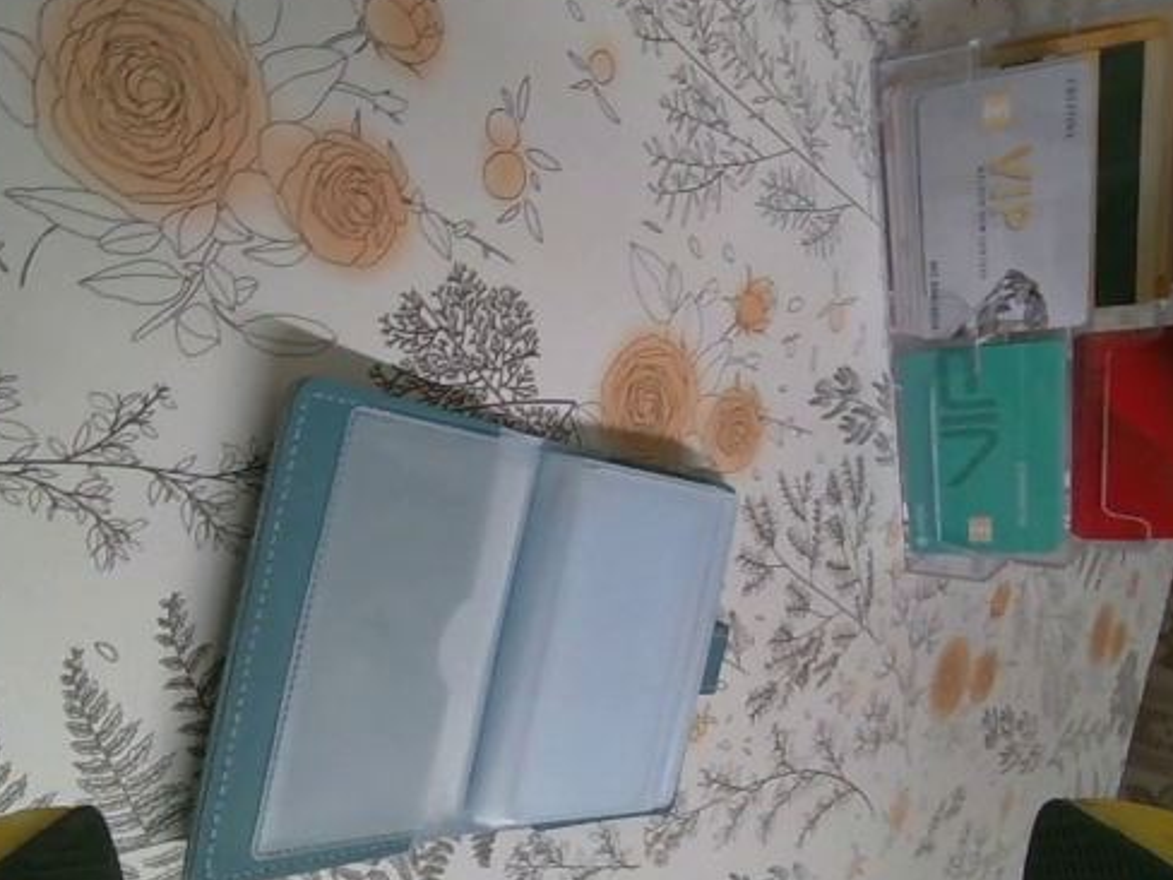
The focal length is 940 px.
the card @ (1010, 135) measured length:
87 millimetres
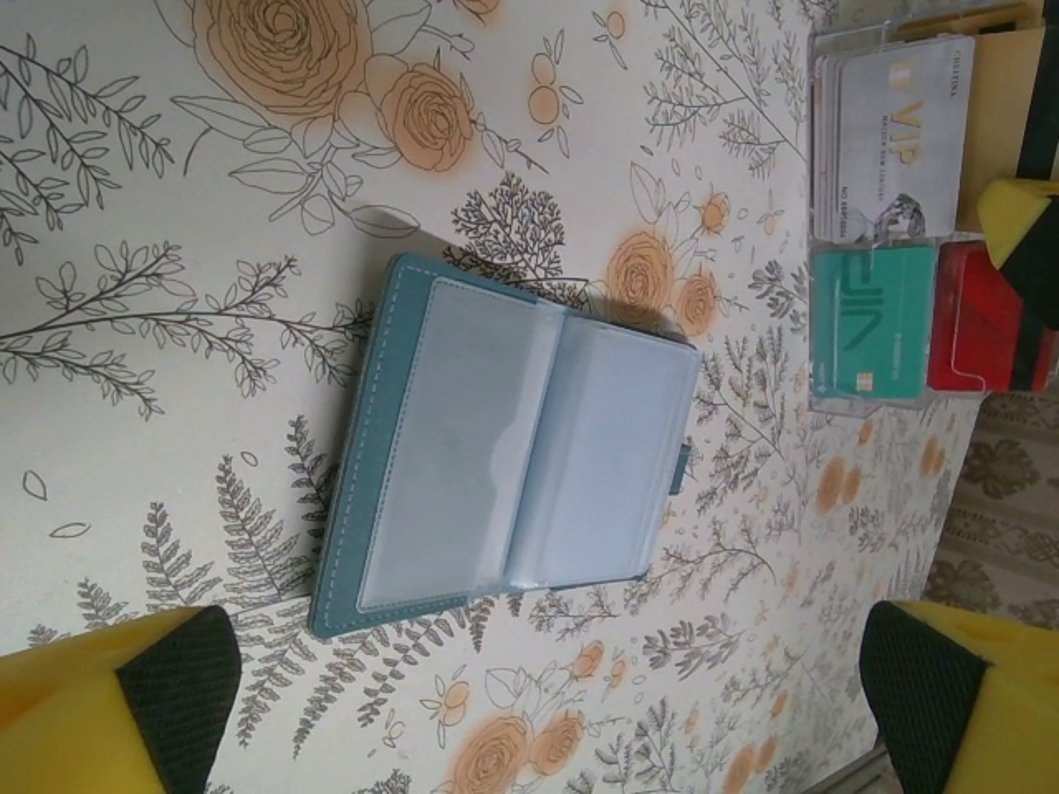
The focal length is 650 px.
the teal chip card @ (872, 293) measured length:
82 millimetres
